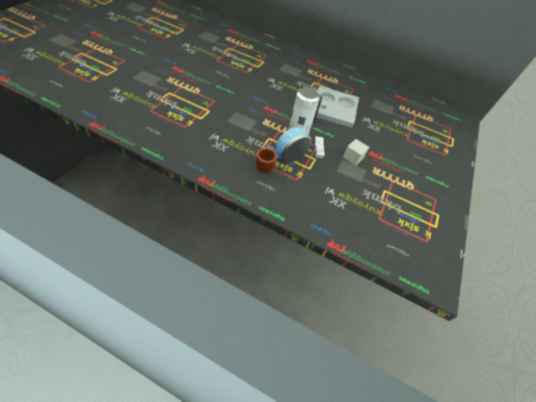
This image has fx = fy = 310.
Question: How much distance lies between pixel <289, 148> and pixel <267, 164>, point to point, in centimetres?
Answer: 6.2 cm

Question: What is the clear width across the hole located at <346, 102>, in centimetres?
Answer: 5.2 cm

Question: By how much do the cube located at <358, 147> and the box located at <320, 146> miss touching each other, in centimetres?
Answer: 5.2 cm

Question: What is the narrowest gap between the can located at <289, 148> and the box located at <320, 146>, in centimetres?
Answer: 3.0 cm

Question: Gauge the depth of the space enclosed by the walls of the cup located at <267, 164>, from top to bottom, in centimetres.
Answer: 3.3 cm

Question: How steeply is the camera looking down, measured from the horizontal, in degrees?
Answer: 53 deg

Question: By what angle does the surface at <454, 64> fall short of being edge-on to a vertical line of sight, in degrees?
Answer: 0 deg

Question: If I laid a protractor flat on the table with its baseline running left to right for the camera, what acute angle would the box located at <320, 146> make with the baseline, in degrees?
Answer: 87 deg

